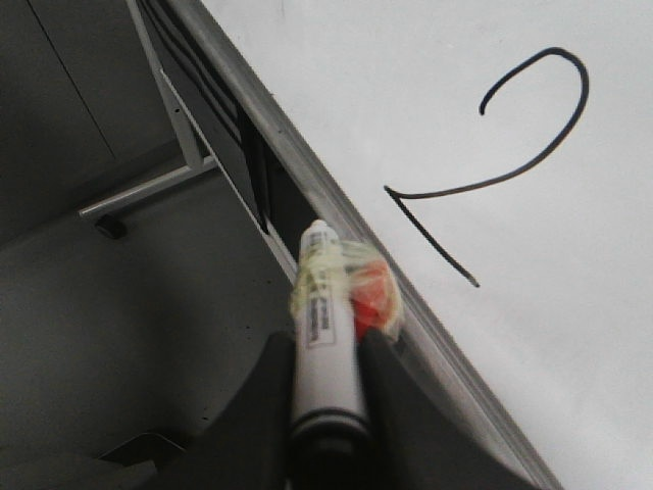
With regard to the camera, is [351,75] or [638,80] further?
[351,75]

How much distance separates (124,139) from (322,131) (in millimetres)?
1008

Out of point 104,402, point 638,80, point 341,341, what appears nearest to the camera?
point 341,341

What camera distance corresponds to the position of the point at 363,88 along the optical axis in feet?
0.859

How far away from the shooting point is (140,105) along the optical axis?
109.2 centimetres

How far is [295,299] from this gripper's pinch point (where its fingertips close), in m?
0.022

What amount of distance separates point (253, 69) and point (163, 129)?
941mm

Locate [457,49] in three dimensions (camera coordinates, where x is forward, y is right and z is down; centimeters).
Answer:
(22.8, 5.8, -8.4)

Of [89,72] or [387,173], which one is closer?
[387,173]

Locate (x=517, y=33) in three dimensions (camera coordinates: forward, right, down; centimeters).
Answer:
(21.1, 7.9, -8.4)

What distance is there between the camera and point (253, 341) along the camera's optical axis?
1152mm

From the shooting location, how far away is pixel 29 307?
1193 millimetres

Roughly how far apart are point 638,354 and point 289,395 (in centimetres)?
15.2

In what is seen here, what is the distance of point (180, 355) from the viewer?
1133 millimetres

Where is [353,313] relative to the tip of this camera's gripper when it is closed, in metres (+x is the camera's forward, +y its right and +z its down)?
(0.006, 0.005, -0.012)

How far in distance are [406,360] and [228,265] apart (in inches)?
41.26

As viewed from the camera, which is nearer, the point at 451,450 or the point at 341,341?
the point at 451,450

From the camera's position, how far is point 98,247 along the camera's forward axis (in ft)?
4.174

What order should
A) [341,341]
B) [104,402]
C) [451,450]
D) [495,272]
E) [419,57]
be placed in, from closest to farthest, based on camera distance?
[451,450] < [341,341] < [495,272] < [419,57] < [104,402]

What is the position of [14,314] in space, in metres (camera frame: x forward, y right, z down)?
(1.184, -0.741, 0.189)

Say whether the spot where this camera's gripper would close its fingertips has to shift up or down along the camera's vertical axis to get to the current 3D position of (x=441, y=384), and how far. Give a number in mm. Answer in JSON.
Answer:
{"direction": "down", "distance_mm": 36}

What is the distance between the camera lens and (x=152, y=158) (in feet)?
4.094

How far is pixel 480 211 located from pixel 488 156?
0.024 m

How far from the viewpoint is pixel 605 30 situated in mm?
190

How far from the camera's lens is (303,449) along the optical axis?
0.260ft

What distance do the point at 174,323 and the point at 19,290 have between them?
1.287ft

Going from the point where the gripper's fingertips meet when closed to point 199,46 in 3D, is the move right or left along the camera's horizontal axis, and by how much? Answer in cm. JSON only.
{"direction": "left", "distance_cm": 9.2}
